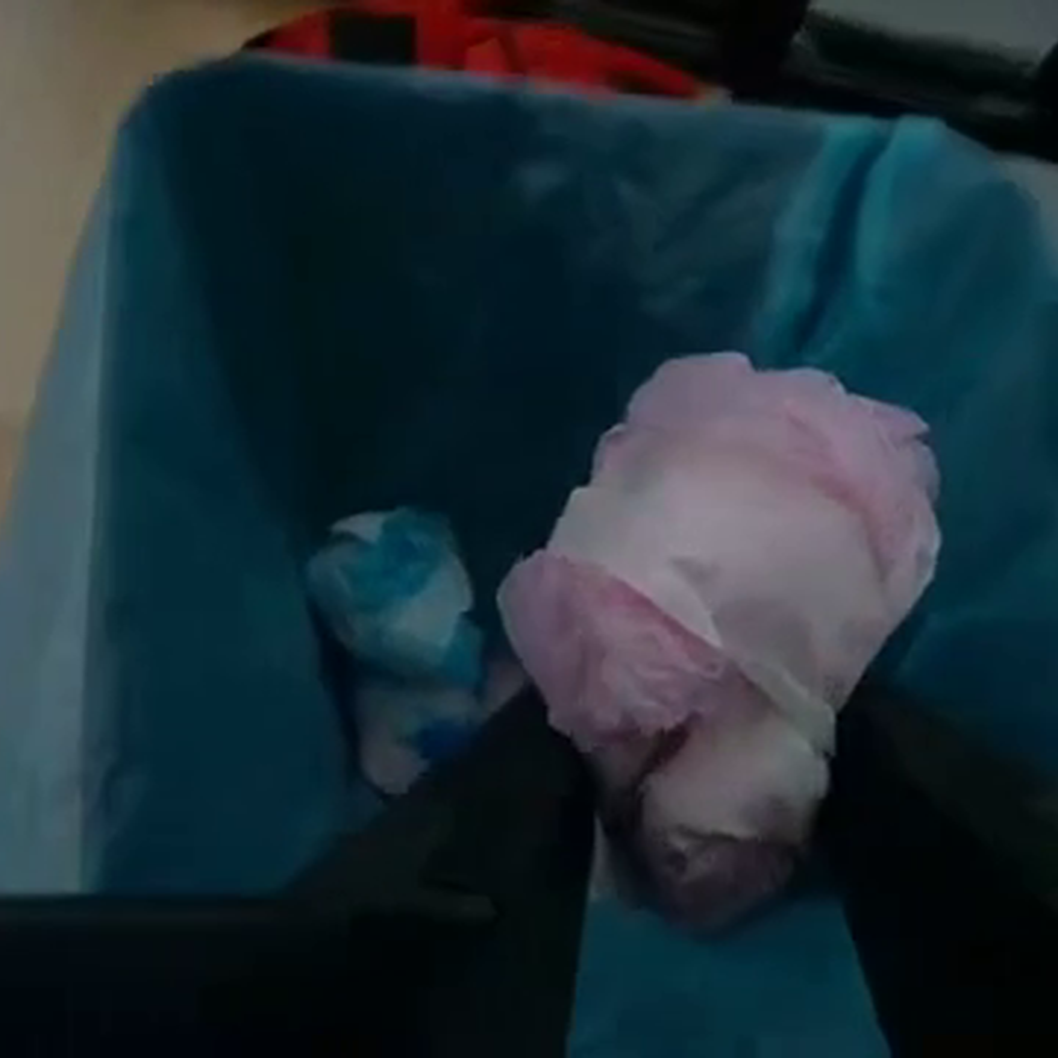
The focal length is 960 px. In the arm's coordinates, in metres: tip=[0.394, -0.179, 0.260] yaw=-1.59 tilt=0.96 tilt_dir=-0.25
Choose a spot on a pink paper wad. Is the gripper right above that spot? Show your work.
Pink paper wad: at (721, 662)
Going straight down, the gripper lands at: (711, 703)
Error right in the image ~ -0.008 m
Error up in the image ~ -0.005 m (measured parallel to the ground, though from here the point appears above the landing spot)
Image right, in the arm's axes = (cos(yaw), sin(yaw)) = (cos(-1.59), sin(-1.59)) = (-0.019, -1.000)
Image up, in the arm's axes = (-sin(yaw), cos(yaw)) = (1.000, -0.019)
Move = error right * image right + error up * image up = -0.008 * (-0.019, -1.000) + (-0.005) * (1.000, -0.019) = (-0.005, 0.008) m
New position = tip + move = (0.394, -0.179) + (-0.005, 0.008) = (0.389, -0.171) m
Length of the move = sqrt((-0.005)**2 + 0.008**2) = 0.009 m
Lined up (within 0.02 m)? 0.009 < 0.02, so yes
